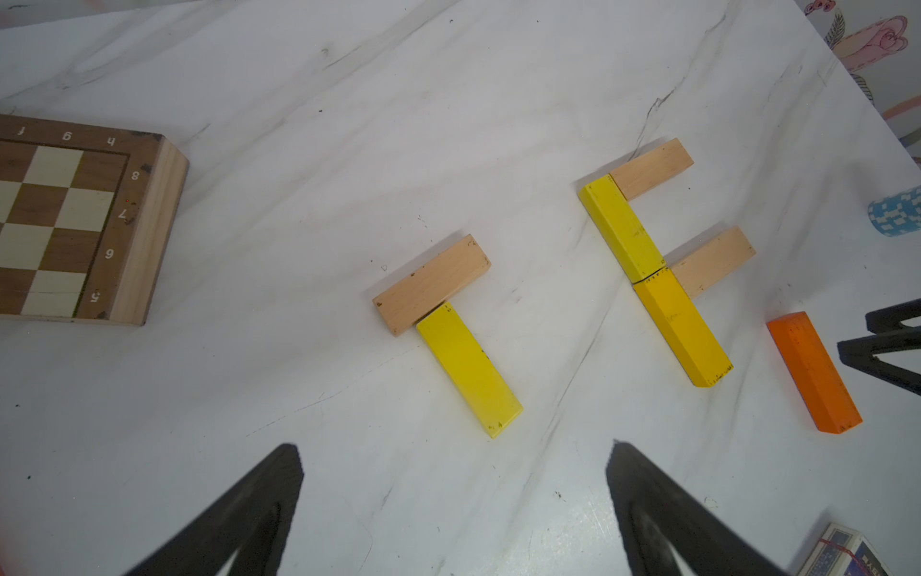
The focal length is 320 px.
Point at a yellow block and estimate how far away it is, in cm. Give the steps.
Pixel: (462, 356)
Endpoints: (453, 381), (487, 357)
Span in the image = √((487 − 453)² + (381 − 357)²) = 42 px
True span ≈ 2.8 cm
Depth = focal length × true span / span in the image = 320 × 2.8 / 42 = 21.3 cm
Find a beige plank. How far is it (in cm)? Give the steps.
Pixel: (420, 293)
Endpoints: (383, 318), (482, 251)
Span in the image = √((482 − 383)² + (318 − 251)²) = 120 px
True span ≈ 8.7 cm
Depth = focal length × true span / span in the image = 320 × 8.7 / 120 = 23.2 cm
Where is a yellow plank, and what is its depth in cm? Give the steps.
Pixel: (625, 234)
Endpoints: (592, 182), (650, 274)
Span in the image = √((650 − 592)² + (274 − 182)²) = 109 px
True span ≈ 8.7 cm
Depth = focal length × true span / span in the image = 320 × 8.7 / 109 = 25.5 cm
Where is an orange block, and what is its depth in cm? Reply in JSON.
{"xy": [836, 416], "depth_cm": 25.7}
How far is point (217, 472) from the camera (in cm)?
20.1
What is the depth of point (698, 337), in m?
0.257
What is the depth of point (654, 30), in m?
0.364
